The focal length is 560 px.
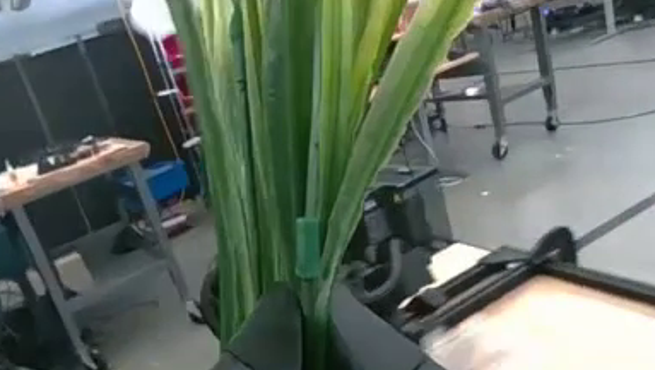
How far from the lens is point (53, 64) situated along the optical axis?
3.991m

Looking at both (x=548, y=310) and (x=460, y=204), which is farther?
(x=460, y=204)

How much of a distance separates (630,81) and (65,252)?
417.9cm

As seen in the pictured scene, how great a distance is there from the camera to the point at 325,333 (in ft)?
0.284

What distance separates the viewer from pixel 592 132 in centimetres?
370.8

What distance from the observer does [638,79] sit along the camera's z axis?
173.84 inches

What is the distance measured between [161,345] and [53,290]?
1.865 feet

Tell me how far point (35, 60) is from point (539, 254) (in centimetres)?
412.4

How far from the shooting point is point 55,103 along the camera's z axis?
3.975 m

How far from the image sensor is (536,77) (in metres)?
4.154

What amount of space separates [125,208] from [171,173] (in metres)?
0.618

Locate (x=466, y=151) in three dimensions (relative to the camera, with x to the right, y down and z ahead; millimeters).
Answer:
(953, -230, 4020)

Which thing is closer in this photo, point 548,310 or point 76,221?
point 548,310

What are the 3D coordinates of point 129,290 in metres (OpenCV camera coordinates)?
(-1.219, 0.644, 3.198)

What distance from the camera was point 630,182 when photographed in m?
2.949

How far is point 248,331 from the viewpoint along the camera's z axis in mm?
78

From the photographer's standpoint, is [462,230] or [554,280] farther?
[462,230]

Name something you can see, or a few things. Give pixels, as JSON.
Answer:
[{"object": "green stem", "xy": [310, 155]}]
